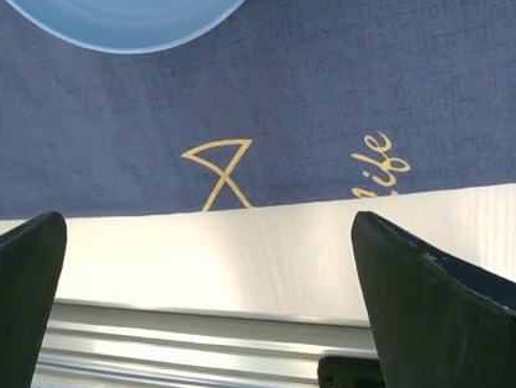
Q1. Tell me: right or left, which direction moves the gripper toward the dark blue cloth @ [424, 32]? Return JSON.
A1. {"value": "right"}

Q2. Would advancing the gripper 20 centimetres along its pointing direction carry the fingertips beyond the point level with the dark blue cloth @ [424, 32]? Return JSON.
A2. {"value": true}

